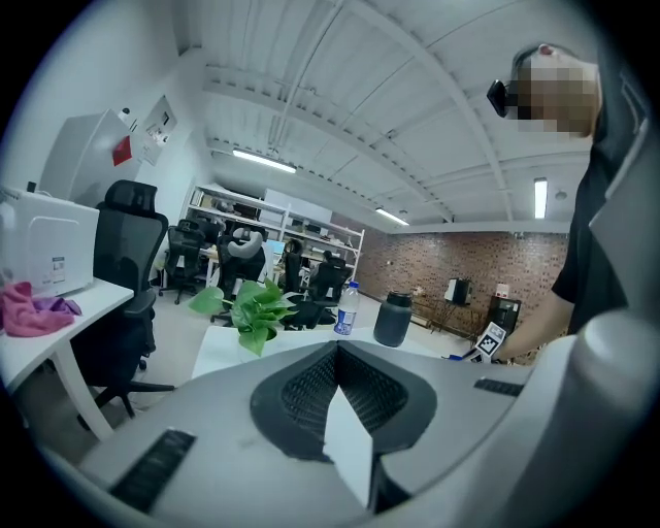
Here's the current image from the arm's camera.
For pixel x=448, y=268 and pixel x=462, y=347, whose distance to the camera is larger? pixel x=448, y=268
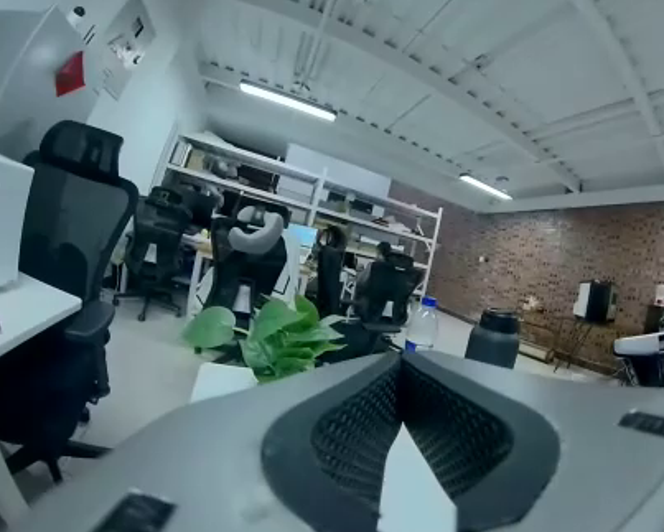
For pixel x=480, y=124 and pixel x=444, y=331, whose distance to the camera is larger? pixel x=444, y=331
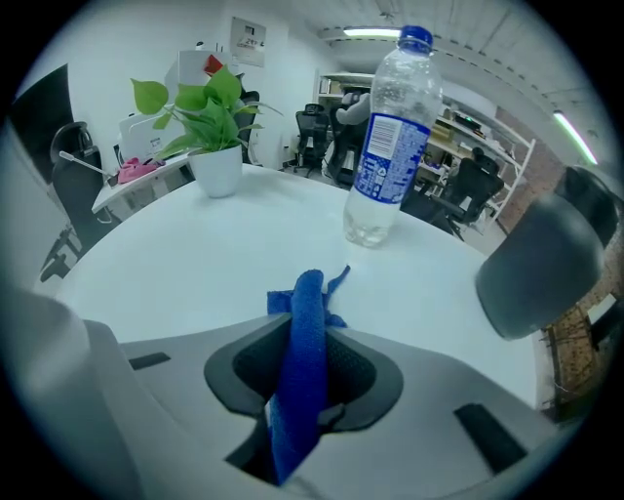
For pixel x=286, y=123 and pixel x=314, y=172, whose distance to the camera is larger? pixel x=314, y=172
